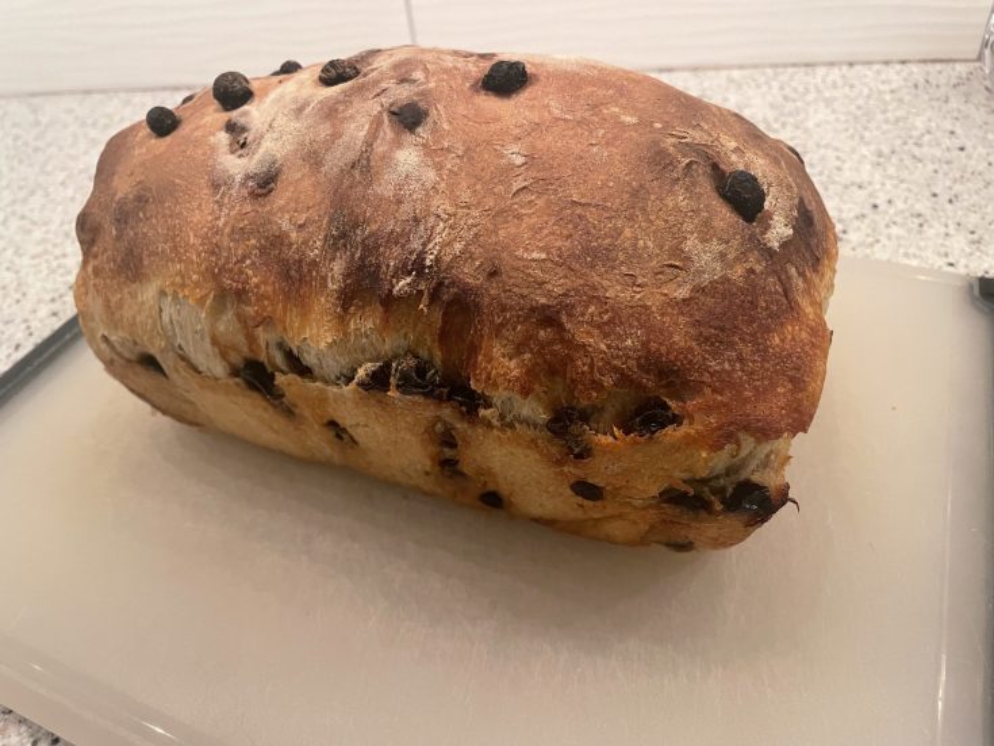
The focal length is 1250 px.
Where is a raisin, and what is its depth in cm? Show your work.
Pixel: (651, 417)
Endpoints: (621, 428), (672, 410)
Size in pixels = √((672 − 621)² + (428 − 410)²) = 54 px
Real size ≈ 1.5 cm
Distance from the camera = focal length × real size / size in pixels = 1250 × 1.5 / 54 = 34.7 cm
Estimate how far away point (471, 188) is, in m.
0.363
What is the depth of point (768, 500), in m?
0.356
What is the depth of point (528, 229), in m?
0.354
